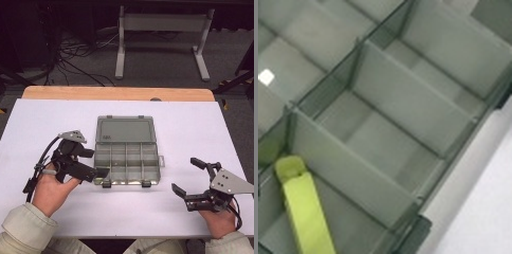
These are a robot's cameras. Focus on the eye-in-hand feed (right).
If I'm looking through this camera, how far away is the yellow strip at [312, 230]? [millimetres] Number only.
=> 188
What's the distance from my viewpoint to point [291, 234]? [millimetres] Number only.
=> 197
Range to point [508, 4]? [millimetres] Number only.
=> 258
